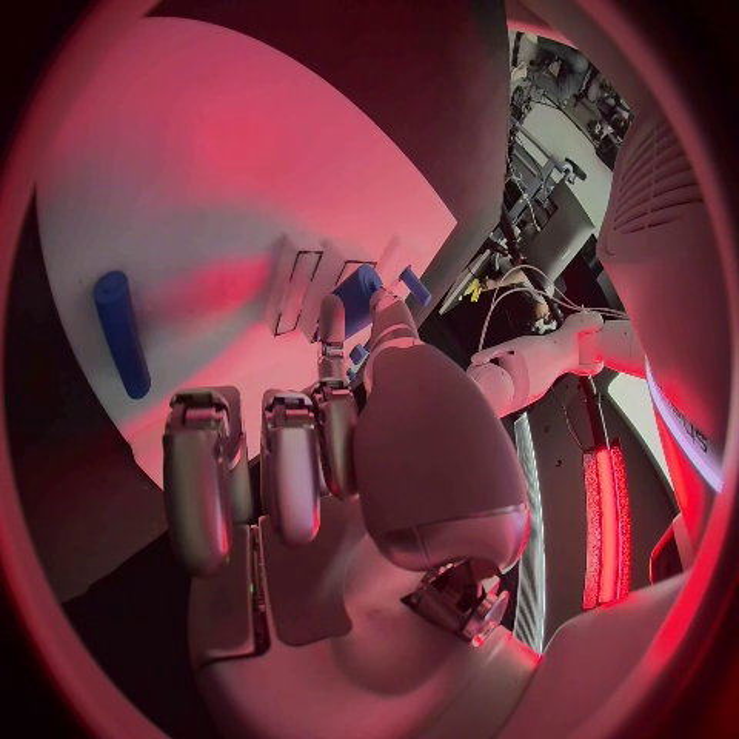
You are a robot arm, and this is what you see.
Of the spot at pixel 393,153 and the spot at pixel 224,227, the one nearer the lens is the spot at pixel 224,227.
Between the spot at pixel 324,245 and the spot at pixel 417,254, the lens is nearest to the spot at pixel 324,245.
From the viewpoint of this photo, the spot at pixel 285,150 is 2.5 inches away.
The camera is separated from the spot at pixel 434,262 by 12.8 inches.
